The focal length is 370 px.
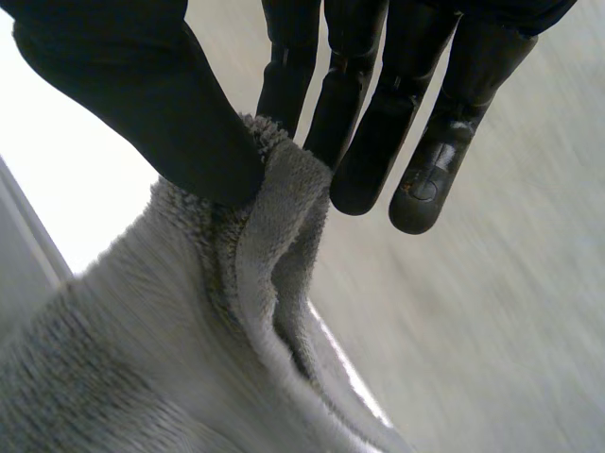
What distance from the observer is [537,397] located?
52.2cm

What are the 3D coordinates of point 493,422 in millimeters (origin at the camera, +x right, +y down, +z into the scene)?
(286, 293, 541)

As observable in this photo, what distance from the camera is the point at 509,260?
531mm

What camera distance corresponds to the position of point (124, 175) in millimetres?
416

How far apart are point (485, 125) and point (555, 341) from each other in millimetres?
319

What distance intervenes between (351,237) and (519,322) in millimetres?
271

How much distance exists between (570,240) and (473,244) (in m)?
0.123

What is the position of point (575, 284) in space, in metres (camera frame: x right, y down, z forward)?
(0.377, 0.084, 0.503)

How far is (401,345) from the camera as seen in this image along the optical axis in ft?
1.918

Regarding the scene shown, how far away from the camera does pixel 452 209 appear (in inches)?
21.93

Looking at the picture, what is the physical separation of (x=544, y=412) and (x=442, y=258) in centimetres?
25.4

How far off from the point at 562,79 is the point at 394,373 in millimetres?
491

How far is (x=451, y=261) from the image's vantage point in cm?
55.8

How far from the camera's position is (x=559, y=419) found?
1.684ft

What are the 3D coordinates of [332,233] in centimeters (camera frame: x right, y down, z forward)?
(5.5, 1.7, 61.9)

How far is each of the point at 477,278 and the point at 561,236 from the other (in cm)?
12.3

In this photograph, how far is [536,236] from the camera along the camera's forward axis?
1.703 ft

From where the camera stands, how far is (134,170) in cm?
43.4
